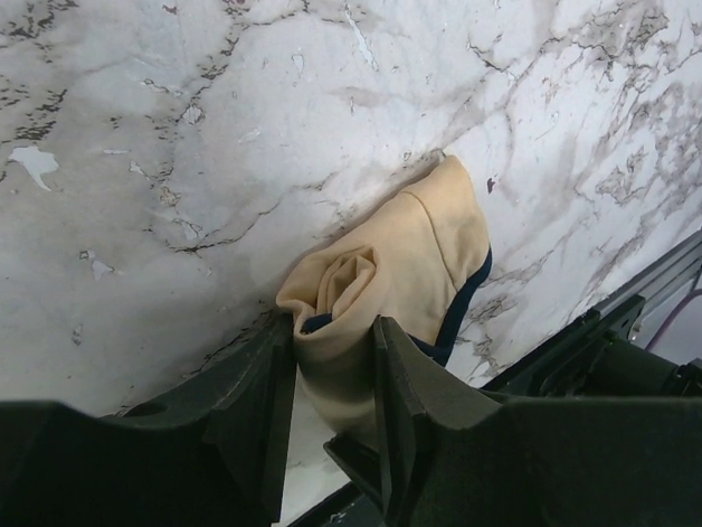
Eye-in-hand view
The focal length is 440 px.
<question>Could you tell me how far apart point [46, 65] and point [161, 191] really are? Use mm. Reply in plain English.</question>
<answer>Just about 34 mm.</answer>
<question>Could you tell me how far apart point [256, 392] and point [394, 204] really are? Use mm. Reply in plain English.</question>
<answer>Just about 87 mm.</answer>
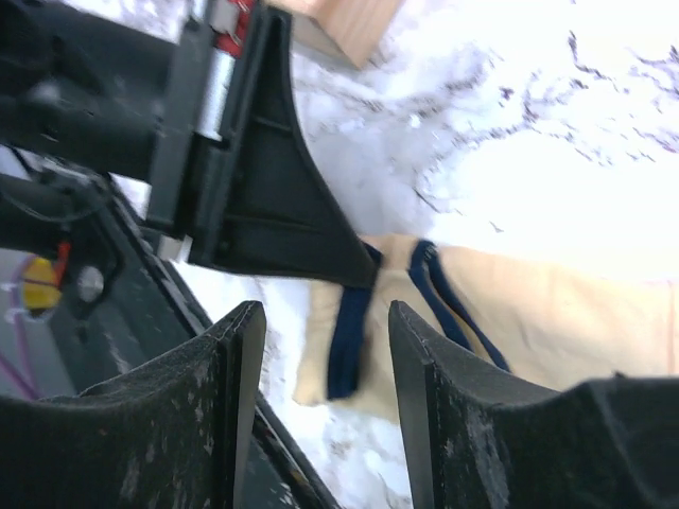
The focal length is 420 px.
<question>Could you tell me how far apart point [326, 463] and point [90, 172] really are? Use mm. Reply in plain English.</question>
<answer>Just about 333 mm.</answer>
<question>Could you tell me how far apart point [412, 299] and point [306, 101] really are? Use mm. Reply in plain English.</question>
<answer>Just about 147 mm.</answer>
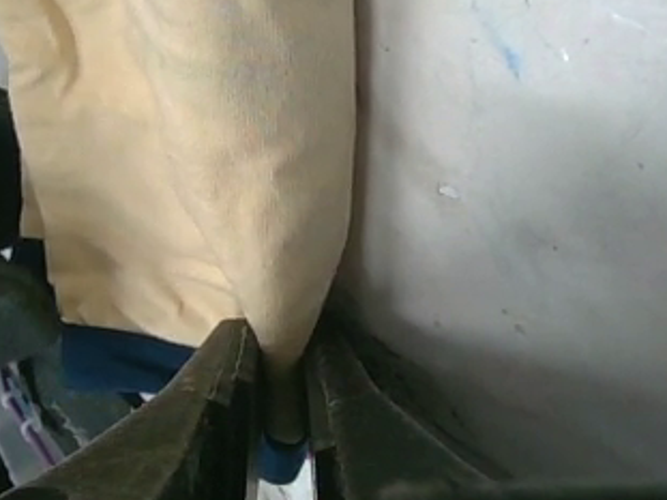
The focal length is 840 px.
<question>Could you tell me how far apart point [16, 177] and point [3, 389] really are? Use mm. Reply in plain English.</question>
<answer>Just about 456 mm.</answer>
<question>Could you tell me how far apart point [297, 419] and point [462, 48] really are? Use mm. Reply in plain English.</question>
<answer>Just about 74 mm.</answer>
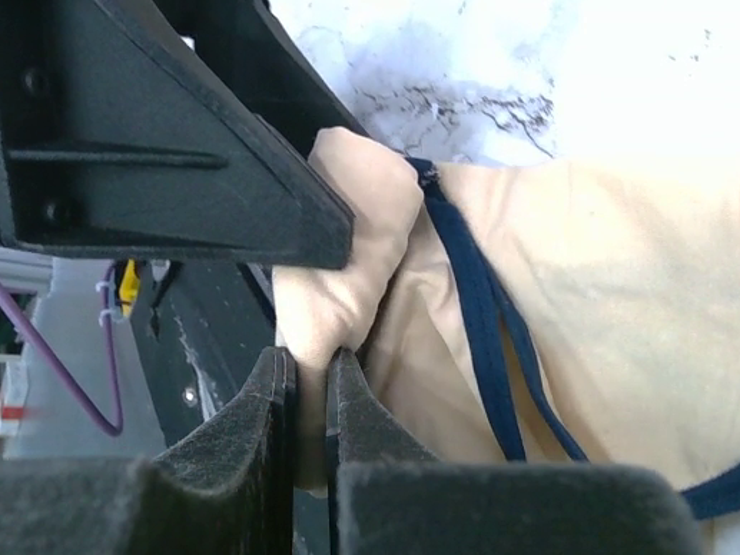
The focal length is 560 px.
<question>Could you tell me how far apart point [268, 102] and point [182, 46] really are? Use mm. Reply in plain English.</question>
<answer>Just about 63 mm.</answer>
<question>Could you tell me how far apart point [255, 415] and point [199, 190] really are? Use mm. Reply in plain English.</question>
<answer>Just about 61 mm.</answer>
